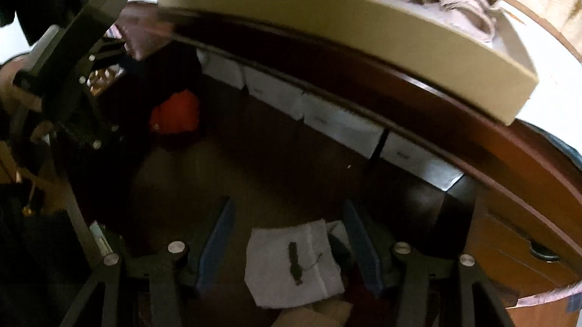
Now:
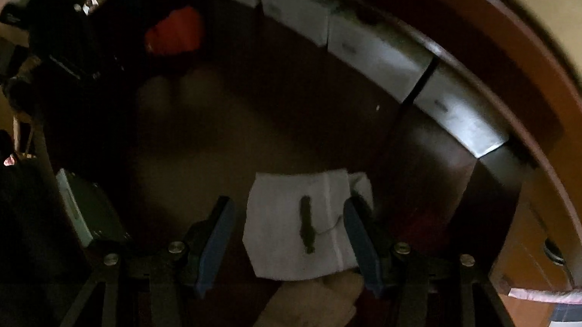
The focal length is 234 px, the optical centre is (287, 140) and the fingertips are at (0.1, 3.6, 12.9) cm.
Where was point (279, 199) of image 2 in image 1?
[271, 246]
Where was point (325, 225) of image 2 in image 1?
[309, 262]
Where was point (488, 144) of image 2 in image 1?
[450, 178]
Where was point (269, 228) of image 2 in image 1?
[264, 269]
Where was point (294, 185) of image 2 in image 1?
[283, 235]
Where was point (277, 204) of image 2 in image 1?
[270, 250]
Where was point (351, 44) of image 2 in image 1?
[321, 116]
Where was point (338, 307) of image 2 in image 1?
[329, 326]
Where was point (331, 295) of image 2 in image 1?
[322, 317]
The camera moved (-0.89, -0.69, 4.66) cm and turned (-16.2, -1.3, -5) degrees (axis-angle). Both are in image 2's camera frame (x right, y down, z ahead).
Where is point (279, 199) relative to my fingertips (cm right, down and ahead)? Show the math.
Same point in image 1: (271, 246)
Lens distortion: too large to triangulate
Depth ≈ 15.6 cm
Right of the camera = (x − centre x) × depth / focal length = (279 − 287) × 15.6 / 234 = -0.5 cm
Down from the camera = (y − centre y) × depth / focal length = (199 − 140) × 15.6 / 234 = 3.9 cm
Offset = (right, down, depth) − fingertips = (-0.5, 3.9, 15.6) − (0.1, 3.6, 12.9) = (-0.6, 0.3, 2.7) cm
Would the fingertips close on that exact spot? no
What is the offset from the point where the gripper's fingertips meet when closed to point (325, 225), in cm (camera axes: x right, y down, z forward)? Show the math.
Same point in image 1: (309, 262)
Lens distortion: too large to triangulate
Depth ≈ 14.1 cm
Right of the camera ≈ 2.4 cm
Down from the camera ≈ 5.4 cm
Offset = (right, down, depth) − fingertips = (2.4, 5.4, 14.1) − (0.1, 3.6, 12.9) = (2.3, 1.8, 1.2) cm
Would the fingertips close on that exact spot? no
